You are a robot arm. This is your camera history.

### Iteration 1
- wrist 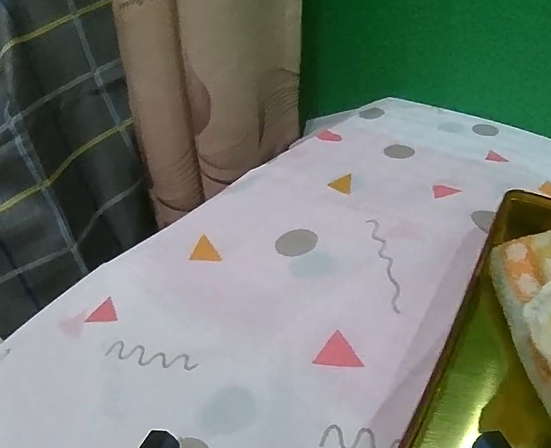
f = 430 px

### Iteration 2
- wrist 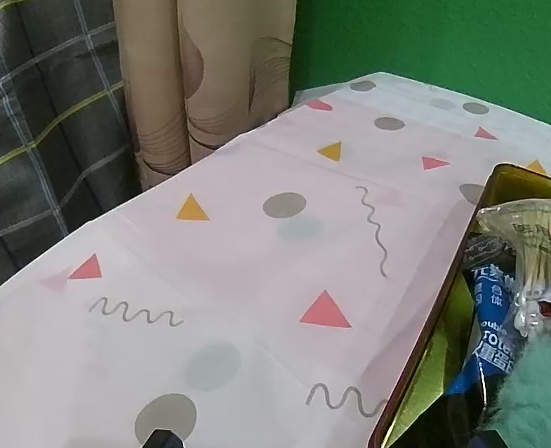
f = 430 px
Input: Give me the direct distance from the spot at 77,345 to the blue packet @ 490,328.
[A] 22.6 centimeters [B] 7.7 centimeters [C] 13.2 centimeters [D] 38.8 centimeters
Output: A
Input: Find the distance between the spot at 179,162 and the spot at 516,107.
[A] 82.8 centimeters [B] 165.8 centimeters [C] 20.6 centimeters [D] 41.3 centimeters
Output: D
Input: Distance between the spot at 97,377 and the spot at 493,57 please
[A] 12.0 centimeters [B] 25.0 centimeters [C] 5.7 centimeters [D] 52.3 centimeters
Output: D
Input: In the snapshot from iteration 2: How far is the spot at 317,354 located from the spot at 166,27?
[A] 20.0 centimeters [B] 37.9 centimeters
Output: B
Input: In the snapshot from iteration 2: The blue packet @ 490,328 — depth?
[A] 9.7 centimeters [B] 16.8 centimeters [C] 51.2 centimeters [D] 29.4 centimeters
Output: B
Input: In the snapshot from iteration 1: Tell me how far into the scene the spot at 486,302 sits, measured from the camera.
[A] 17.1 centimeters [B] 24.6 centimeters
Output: B
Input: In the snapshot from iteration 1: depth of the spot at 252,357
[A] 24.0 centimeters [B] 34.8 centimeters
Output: A
